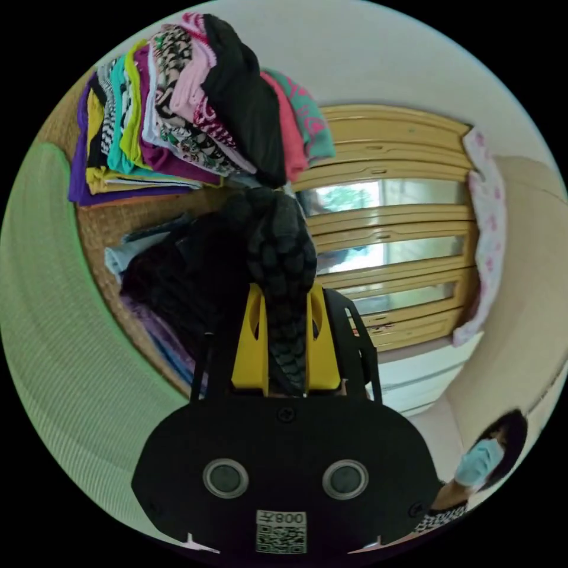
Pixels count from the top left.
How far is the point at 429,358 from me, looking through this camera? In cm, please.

122.3 centimetres

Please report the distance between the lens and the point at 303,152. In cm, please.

41.2 centimetres

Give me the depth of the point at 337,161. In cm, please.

63.5 centimetres

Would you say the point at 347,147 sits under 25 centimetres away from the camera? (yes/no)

no

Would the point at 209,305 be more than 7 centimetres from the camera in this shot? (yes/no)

yes

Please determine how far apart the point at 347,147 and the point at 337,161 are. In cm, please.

9.2 centimetres

